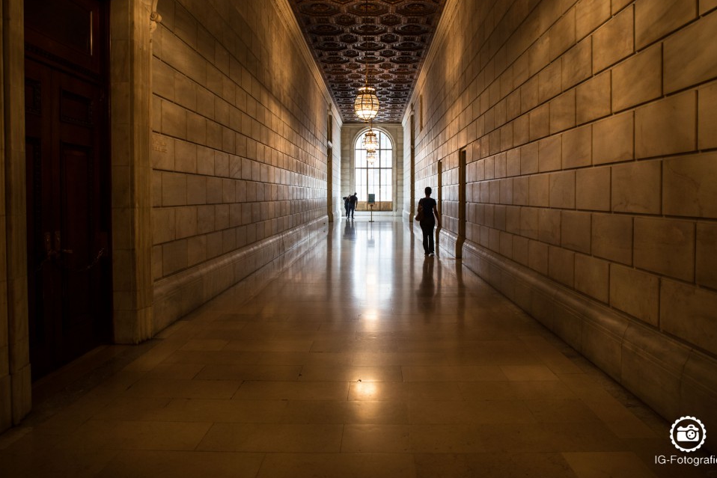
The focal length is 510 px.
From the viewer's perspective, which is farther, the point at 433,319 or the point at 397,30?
the point at 397,30

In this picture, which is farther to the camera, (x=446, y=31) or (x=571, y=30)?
(x=446, y=31)

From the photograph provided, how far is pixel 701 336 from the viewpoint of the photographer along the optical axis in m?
2.85

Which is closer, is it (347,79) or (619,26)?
(619,26)

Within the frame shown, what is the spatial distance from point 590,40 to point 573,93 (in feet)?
1.74

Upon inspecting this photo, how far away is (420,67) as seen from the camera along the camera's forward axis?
18662 millimetres

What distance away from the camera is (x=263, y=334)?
5170 millimetres

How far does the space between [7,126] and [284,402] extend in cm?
242

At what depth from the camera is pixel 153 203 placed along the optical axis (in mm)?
5153

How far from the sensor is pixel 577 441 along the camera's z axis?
9.43 feet

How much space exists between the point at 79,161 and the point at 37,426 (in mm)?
2251

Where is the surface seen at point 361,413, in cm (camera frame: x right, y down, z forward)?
(2, 112, 327)

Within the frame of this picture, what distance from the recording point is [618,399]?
346cm

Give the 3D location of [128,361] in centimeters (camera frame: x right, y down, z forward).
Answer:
(-196, 104, 432)

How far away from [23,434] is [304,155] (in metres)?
13.9

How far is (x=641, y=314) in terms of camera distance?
138 inches

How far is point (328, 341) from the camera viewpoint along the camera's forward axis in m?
4.87

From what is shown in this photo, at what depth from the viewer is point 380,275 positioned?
8795 mm

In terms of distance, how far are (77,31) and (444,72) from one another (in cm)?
1059

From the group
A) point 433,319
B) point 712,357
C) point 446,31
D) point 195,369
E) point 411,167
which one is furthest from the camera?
point 411,167

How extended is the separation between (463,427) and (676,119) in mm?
2297

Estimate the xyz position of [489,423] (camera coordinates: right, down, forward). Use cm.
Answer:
(80, 113, 311)

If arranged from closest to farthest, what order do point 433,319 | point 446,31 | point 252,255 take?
point 433,319
point 252,255
point 446,31
